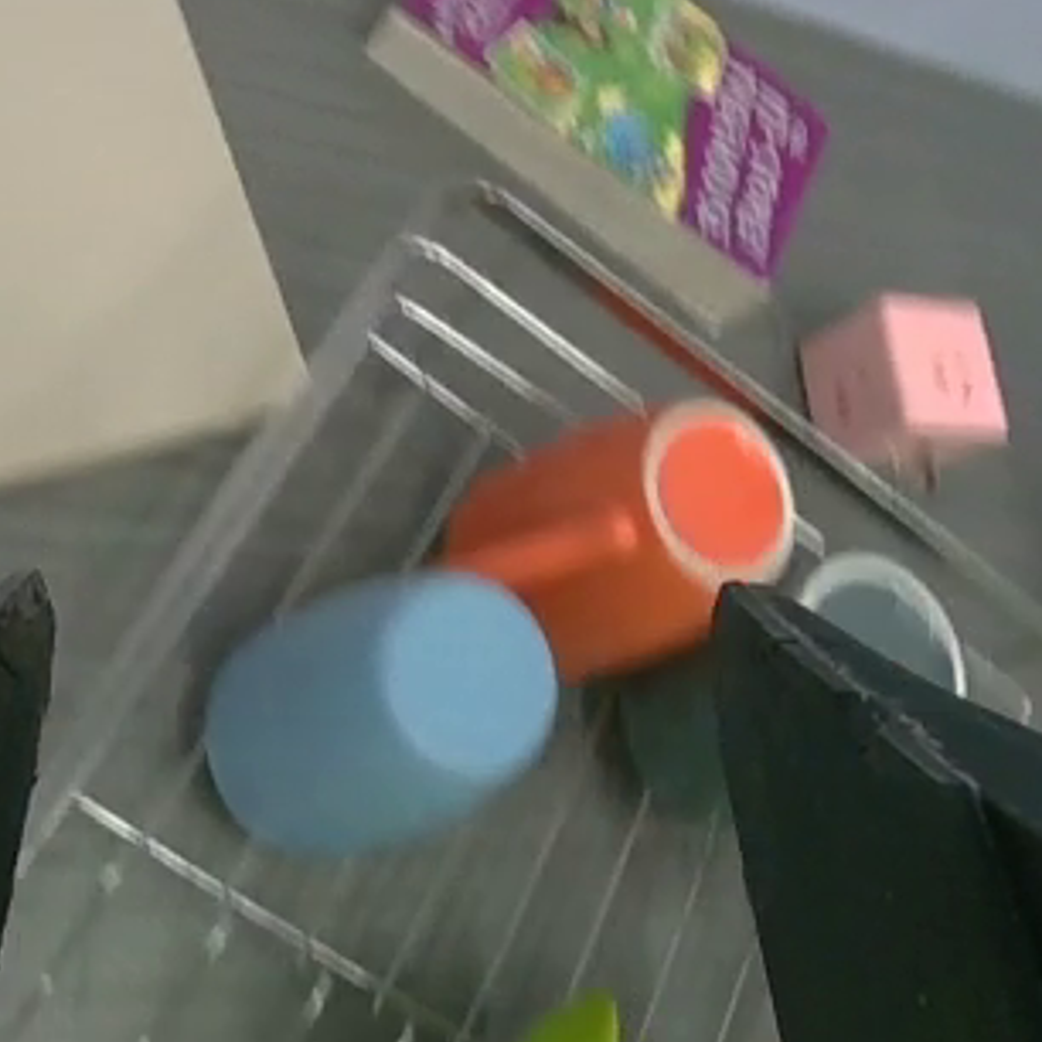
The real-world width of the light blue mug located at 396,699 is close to 6.9 centimeters.
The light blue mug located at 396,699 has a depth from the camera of 33.0 centimeters.
